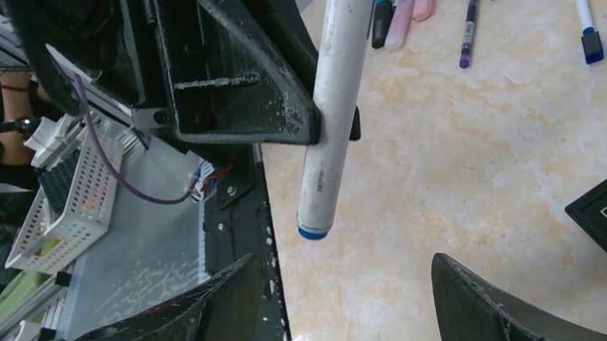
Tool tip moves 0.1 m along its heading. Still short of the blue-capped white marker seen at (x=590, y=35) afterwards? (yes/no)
Yes
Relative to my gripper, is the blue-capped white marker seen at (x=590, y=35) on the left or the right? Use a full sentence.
The side of the gripper that the blue-capped white marker seen at (x=590, y=35) is on is the right.
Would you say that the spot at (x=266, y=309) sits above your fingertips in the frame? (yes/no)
No.
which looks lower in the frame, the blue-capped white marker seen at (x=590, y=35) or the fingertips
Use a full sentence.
The fingertips are lower in the frame.
